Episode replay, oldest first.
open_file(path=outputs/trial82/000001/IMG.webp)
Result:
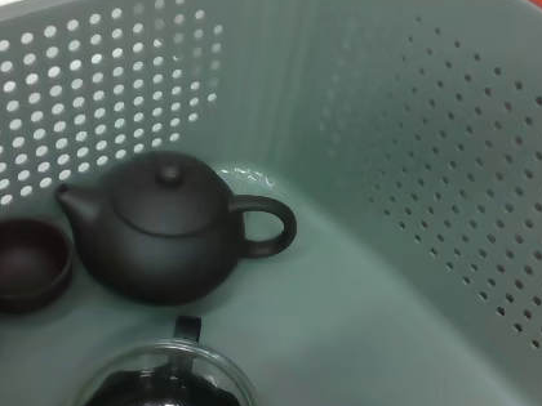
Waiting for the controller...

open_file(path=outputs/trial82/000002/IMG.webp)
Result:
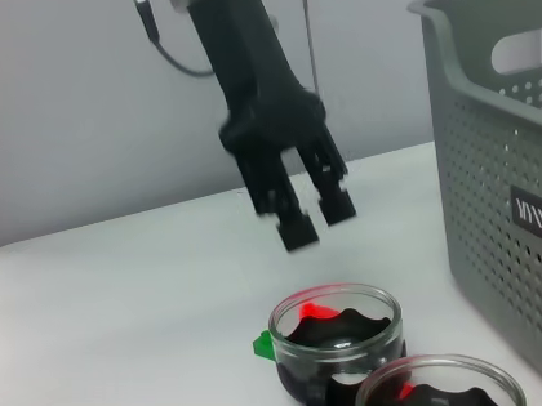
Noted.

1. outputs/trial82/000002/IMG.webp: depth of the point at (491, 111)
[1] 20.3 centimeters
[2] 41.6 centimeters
[2] 41.6 centimeters
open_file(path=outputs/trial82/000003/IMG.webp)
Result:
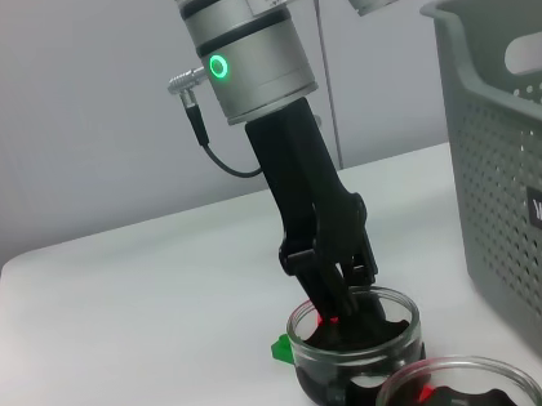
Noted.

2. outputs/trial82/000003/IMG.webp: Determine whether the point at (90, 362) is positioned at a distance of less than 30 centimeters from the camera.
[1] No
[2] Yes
[1] No
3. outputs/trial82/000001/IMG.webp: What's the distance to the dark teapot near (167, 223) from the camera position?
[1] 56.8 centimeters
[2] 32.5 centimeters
[2] 32.5 centimeters
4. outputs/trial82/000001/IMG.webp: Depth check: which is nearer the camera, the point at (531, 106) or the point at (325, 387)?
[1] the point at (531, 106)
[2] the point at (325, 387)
[1] the point at (531, 106)
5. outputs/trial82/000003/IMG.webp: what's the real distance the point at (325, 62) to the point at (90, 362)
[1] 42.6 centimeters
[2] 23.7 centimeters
[1] 42.6 centimeters
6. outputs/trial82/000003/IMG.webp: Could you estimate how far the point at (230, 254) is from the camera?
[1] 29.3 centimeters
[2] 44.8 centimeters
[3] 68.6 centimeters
[3] 68.6 centimeters
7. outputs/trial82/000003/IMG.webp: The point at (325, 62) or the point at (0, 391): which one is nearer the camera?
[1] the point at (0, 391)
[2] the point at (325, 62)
[1] the point at (0, 391)
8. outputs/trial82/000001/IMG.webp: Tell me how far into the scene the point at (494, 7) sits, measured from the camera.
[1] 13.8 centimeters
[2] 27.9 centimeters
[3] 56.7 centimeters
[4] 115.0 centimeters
[2] 27.9 centimeters
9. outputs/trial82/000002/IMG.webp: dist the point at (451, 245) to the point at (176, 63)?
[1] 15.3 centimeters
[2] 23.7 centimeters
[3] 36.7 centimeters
[3] 36.7 centimeters
